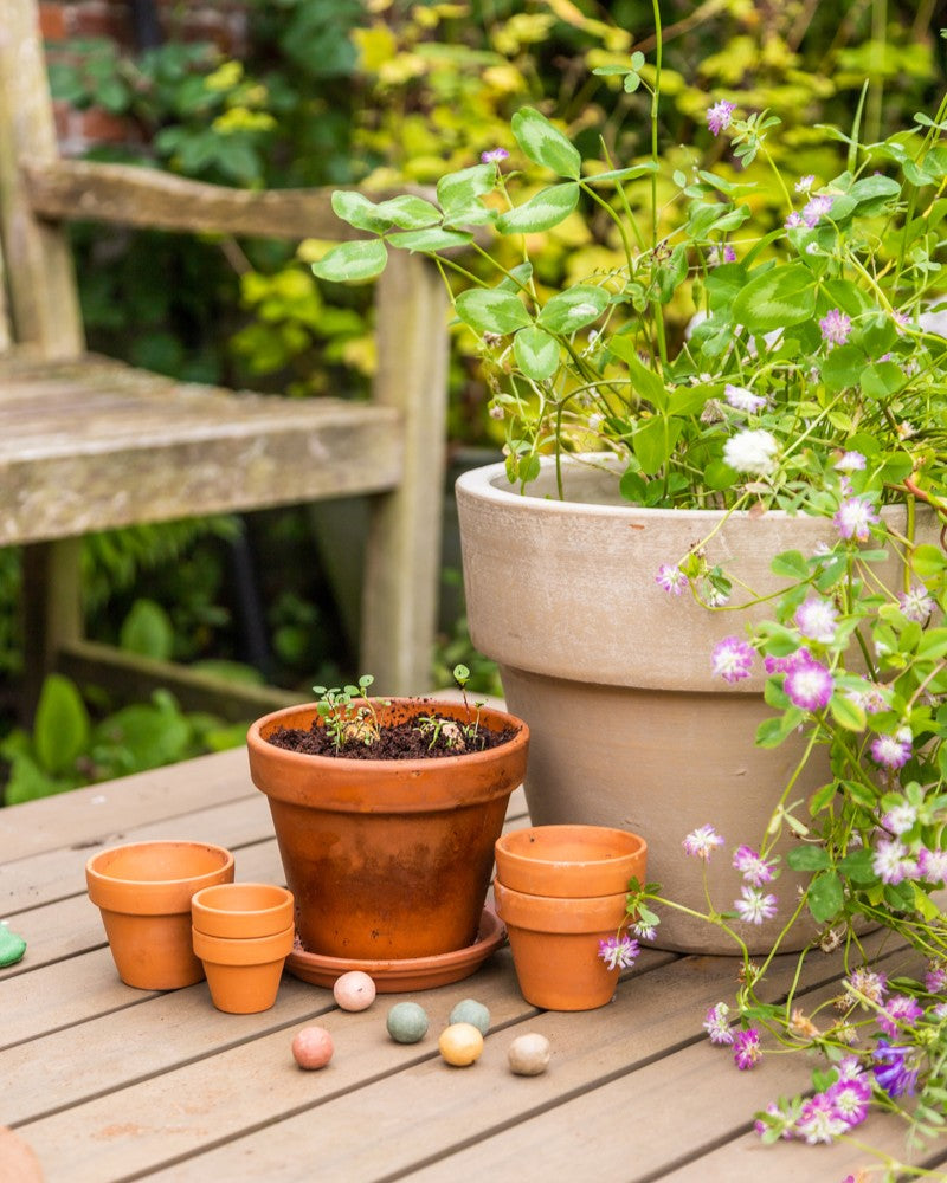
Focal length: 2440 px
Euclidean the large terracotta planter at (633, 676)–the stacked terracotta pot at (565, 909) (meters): 0.14
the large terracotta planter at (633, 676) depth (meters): 1.37
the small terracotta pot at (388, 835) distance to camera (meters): 1.36
